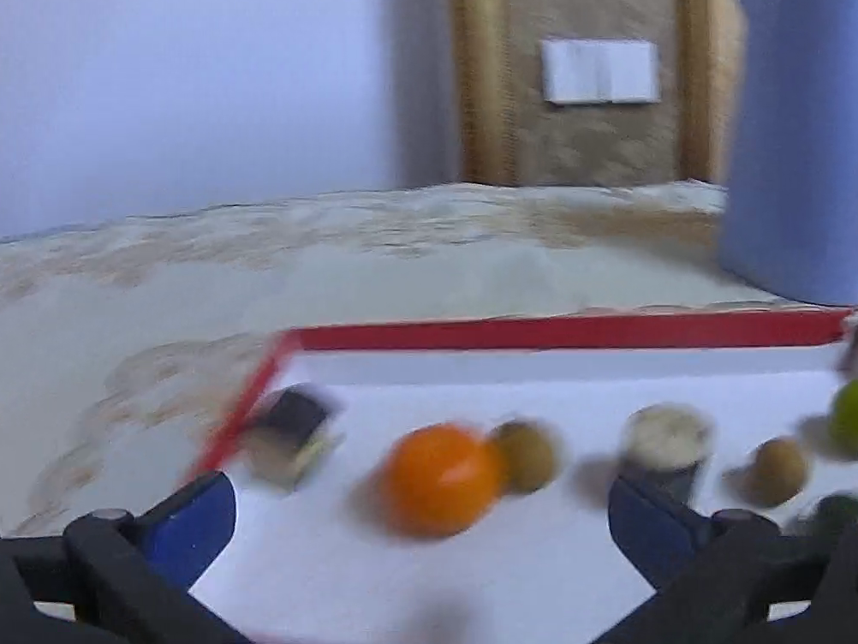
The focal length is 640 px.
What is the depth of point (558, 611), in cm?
19.8
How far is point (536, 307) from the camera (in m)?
0.403
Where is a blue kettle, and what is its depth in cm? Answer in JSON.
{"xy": [824, 198], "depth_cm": 35.0}
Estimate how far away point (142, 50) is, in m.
0.810
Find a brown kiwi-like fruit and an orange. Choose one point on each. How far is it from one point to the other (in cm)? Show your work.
Brown kiwi-like fruit: at (528, 449), depth ≈ 24.3 cm
Orange: at (443, 472), depth ≈ 22.3 cm
Offset across the image ≈ 3.4 cm
Depth offset = 24.3 − 22.3 = 2.0 cm
Distance = √(offset across the image² + depth offset²) = √(3.4² + 2.0²) = 3.9 cm
